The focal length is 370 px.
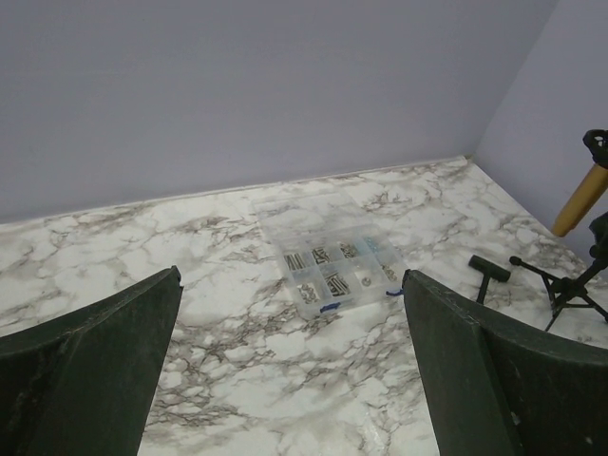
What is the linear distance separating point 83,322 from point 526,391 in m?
0.098

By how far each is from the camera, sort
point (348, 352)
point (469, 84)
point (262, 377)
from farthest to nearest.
point (469, 84) > point (348, 352) > point (262, 377)

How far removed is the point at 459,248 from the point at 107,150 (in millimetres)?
658

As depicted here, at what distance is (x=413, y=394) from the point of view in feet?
1.668

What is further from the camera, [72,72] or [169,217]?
[169,217]

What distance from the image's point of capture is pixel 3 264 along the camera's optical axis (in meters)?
0.550

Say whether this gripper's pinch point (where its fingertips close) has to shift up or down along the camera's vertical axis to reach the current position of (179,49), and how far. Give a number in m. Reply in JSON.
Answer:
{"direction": "up", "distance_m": 0.284}

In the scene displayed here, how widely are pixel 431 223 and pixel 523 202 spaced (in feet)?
0.991

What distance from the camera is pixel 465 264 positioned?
70.0 centimetres

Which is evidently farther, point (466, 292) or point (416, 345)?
point (466, 292)

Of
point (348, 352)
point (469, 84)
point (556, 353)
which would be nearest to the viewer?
point (556, 353)

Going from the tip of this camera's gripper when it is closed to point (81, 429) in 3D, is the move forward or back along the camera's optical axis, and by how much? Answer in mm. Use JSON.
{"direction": "back", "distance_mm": 63}

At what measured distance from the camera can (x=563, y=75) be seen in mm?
768

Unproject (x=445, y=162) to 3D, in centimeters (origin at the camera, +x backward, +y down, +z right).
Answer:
(-94.9, -17.8, 35.5)

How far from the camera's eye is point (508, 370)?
7.2 cm

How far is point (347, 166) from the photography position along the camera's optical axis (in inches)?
33.33

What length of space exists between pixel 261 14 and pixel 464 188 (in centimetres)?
59.3

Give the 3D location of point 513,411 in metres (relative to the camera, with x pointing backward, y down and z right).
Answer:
(-0.070, 0.034, 0.039)

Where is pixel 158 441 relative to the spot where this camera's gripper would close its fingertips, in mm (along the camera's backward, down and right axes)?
(-274, 221, -164)

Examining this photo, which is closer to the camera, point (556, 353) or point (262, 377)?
point (556, 353)

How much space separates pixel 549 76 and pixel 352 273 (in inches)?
24.51

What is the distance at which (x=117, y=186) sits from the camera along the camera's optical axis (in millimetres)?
653

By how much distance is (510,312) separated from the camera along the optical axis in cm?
63.8

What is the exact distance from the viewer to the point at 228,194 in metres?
0.737

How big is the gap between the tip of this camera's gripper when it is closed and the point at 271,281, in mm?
462

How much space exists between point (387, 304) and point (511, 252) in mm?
325

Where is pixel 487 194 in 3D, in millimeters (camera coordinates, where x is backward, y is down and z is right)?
(-878, -91, 430)
